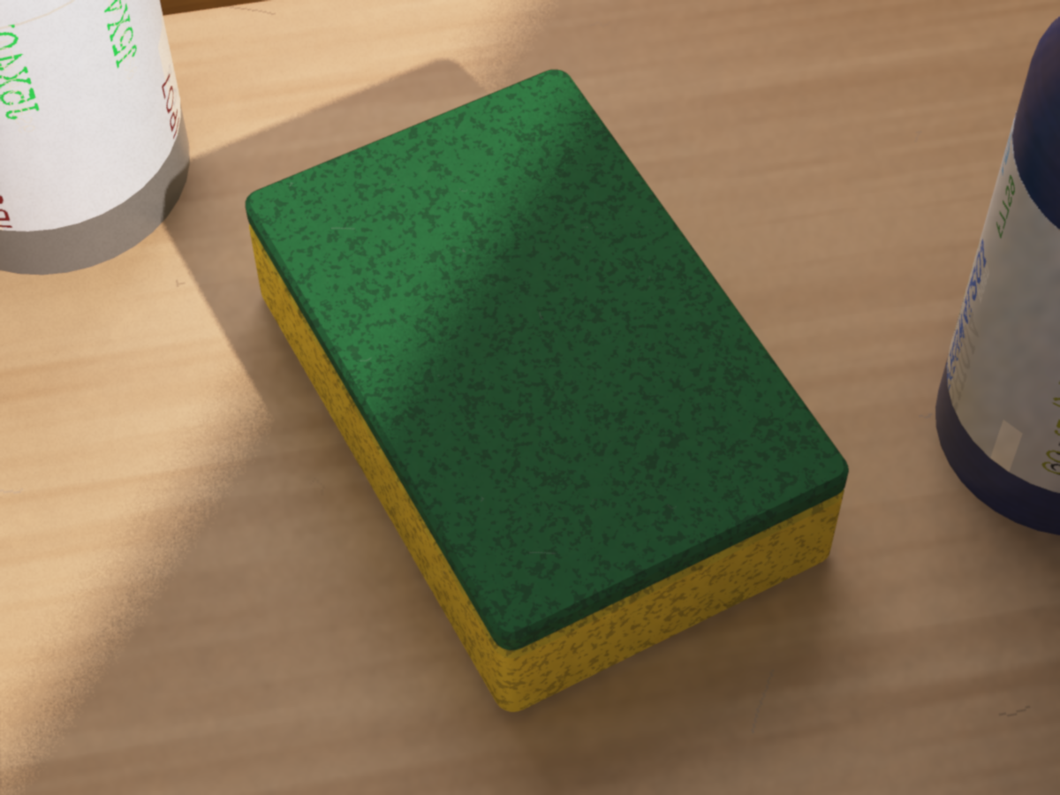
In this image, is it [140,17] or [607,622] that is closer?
[607,622]

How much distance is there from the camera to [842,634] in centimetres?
40.6

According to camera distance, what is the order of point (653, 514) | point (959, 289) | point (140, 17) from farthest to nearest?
point (959, 289)
point (140, 17)
point (653, 514)

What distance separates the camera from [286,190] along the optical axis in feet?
1.386

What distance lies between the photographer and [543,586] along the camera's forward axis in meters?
0.376

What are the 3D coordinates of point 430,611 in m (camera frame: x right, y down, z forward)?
(-0.018, 0.040, 0.409)

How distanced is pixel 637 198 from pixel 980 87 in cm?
10.0

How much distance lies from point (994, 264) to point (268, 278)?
141mm

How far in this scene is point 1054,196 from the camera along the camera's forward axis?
0.348m

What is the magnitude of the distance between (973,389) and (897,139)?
0.283 ft

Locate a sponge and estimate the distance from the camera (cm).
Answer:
[543,385], 39.8 cm

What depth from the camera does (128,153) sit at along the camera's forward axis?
434 millimetres

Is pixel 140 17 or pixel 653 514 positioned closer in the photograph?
pixel 653 514

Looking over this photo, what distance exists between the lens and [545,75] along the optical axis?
0.438m

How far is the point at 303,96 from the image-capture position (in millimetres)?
477

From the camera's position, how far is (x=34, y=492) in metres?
0.423

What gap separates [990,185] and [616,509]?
131mm

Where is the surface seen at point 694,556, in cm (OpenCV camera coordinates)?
(2.9, 2.8, 38.1)
